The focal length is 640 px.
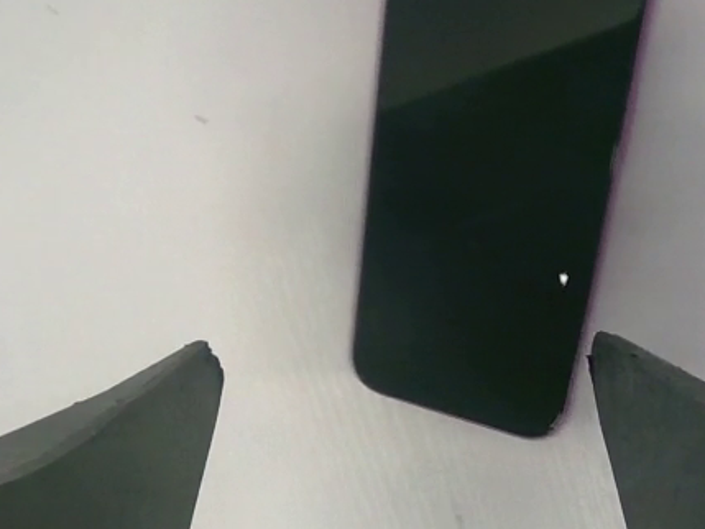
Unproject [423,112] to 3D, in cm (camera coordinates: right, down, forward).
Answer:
(2.0, -4.3, 18.1)

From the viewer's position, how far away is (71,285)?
27.4 cm

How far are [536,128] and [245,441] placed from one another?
0.516ft

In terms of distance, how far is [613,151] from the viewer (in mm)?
159

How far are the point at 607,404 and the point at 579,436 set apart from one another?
0.183 feet

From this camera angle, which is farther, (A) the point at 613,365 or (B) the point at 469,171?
(B) the point at 469,171

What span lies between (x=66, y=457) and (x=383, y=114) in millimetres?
131

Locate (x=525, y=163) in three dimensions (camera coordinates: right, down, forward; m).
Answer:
(0.047, -0.027, 0.170)

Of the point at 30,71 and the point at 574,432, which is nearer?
the point at 574,432

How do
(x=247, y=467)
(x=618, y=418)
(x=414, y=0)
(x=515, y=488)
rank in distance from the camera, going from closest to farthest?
(x=618, y=418)
(x=414, y=0)
(x=515, y=488)
(x=247, y=467)

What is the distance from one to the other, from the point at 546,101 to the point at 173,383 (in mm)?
114

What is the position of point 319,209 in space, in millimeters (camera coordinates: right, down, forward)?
(-10, -18, 212)

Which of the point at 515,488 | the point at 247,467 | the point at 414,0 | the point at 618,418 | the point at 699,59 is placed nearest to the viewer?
the point at 618,418

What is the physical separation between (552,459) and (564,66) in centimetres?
11.4

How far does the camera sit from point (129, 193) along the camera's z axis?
25.0 centimetres

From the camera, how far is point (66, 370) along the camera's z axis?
0.29 m

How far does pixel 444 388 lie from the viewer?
0.643 ft

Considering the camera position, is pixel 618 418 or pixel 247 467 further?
pixel 247 467

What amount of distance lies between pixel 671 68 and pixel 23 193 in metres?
0.25

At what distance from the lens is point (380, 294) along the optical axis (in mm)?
201

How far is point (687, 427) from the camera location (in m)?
0.09

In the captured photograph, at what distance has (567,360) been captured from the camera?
17.7 cm

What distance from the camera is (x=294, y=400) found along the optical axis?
0.759 feet
